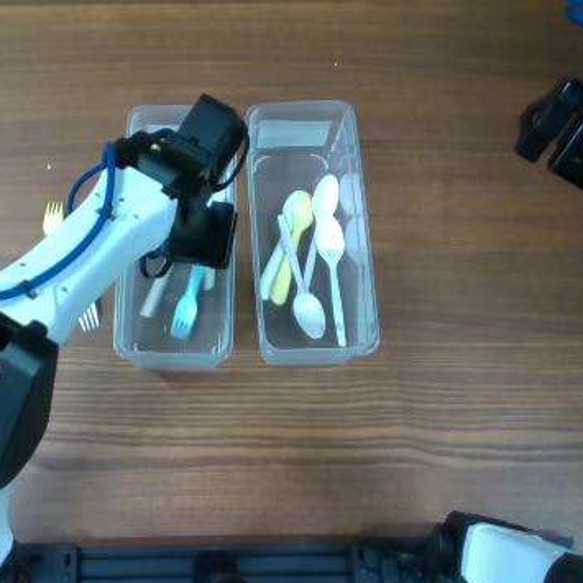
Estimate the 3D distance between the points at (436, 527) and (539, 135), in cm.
38.0
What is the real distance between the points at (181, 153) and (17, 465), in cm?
27.5
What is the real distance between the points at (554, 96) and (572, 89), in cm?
1.3
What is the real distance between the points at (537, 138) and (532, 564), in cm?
32.6
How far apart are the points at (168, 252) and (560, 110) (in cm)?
37.9
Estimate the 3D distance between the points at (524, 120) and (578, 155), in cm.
8.0
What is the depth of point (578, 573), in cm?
45.0
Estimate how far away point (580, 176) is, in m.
0.576
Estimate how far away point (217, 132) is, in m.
0.663
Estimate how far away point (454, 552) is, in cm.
70.3
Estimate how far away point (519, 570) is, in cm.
57.5
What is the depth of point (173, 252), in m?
0.776
